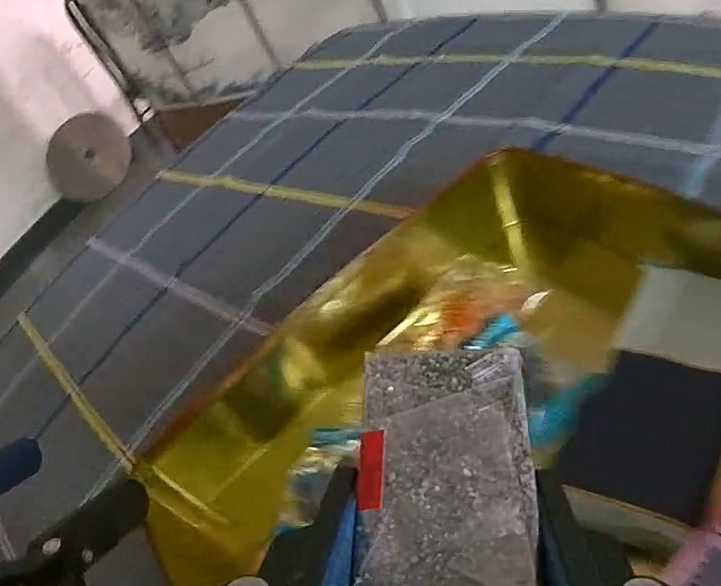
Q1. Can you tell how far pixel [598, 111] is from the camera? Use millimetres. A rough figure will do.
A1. 353

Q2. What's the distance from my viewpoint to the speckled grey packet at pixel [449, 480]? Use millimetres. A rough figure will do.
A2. 103

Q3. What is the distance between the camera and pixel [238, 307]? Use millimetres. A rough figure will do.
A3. 354

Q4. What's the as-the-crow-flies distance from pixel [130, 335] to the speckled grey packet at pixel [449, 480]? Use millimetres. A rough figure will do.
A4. 341

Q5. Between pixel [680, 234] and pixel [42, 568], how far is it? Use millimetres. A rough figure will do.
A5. 263

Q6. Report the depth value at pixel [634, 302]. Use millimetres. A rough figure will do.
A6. 211

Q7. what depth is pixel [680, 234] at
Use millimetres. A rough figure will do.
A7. 206

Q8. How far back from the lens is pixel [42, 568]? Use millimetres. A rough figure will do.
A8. 139

